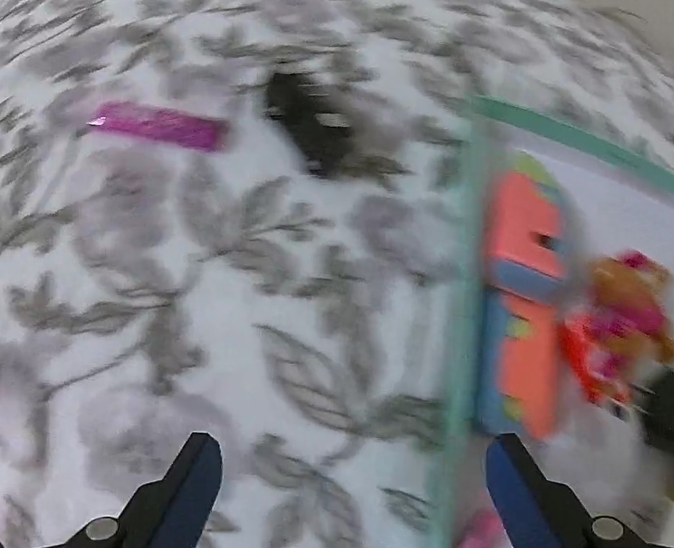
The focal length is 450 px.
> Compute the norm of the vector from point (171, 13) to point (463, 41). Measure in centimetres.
Close to 21.0 cm.
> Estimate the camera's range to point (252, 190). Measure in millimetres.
Point (252, 190) sits about 220 mm away.
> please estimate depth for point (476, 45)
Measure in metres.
Approximately 0.285 m.
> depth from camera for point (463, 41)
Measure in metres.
It's roughly 0.284 m from the lens.
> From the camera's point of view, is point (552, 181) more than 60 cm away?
Nope.
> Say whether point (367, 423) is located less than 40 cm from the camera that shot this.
Yep.
